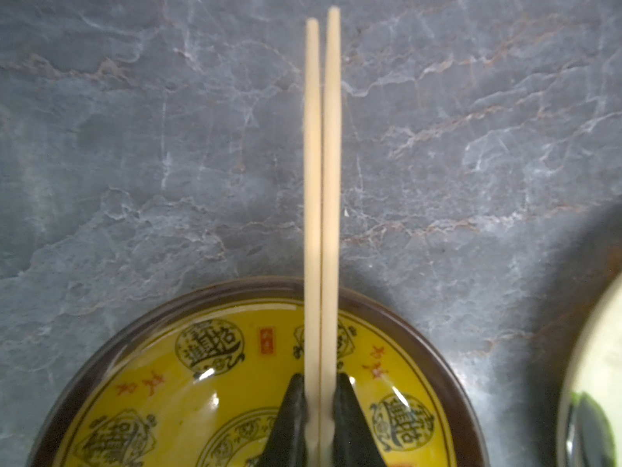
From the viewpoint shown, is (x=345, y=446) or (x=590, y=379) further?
(x=590, y=379)

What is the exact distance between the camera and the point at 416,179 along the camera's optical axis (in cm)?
10.3

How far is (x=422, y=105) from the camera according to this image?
0.335 feet

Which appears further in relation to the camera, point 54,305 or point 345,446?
point 54,305

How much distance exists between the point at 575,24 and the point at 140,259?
7.62 inches

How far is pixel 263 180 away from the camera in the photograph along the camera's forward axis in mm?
99

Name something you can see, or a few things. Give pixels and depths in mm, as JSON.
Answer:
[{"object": "yellow plate", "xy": [140, 408], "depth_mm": 91}]

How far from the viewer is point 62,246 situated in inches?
3.73

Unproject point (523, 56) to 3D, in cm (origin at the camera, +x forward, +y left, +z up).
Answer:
(10.4, -8.7, 6.7)

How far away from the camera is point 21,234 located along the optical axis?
0.308 ft

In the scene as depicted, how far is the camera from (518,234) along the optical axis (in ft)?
0.346

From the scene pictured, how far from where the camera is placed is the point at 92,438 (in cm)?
8.5

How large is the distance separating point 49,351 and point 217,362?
6.0 centimetres

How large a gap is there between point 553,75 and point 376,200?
0.292ft

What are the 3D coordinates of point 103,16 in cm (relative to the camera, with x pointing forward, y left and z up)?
(9.4, 7.3, 7.1)

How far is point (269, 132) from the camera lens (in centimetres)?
9.9

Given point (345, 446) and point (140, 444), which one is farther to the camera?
point (140, 444)

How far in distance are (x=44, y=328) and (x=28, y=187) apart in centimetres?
4.7
